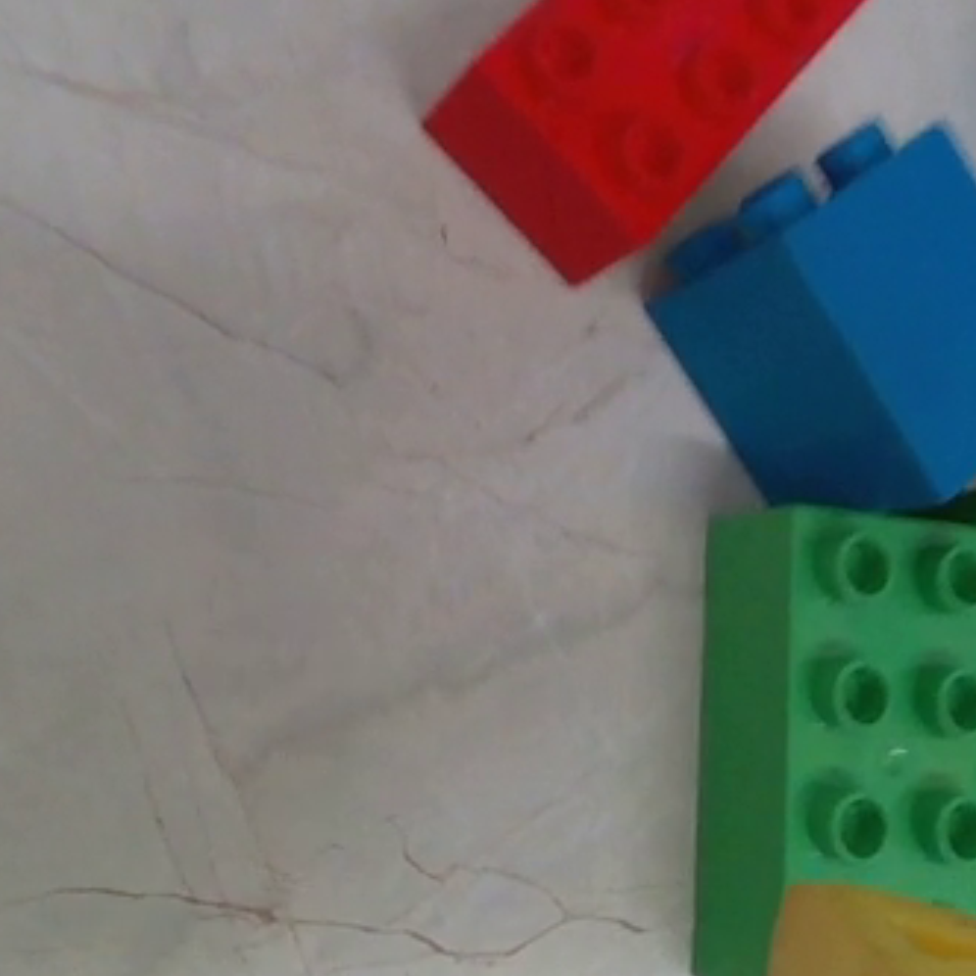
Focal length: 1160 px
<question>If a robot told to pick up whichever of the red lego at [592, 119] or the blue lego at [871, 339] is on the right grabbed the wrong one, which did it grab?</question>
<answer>The red lego.</answer>
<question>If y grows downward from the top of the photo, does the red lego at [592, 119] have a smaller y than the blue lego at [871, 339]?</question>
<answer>Yes.</answer>
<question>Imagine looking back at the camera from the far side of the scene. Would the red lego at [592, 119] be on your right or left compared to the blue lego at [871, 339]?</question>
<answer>Right.</answer>
